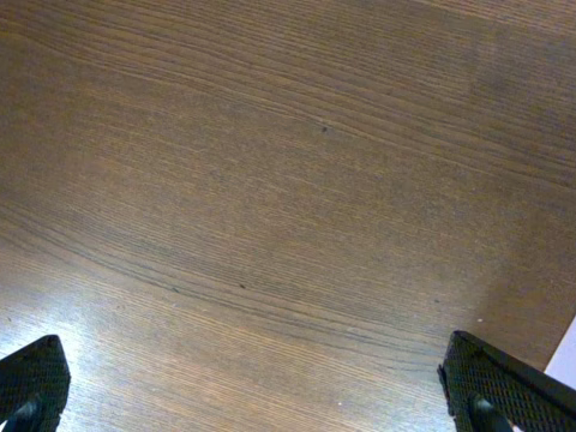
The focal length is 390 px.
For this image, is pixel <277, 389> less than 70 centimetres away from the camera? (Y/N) Y
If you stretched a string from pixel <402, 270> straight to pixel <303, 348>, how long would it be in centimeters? 10.3
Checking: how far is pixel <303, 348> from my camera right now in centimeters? 32.4
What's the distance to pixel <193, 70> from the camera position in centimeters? 30.6
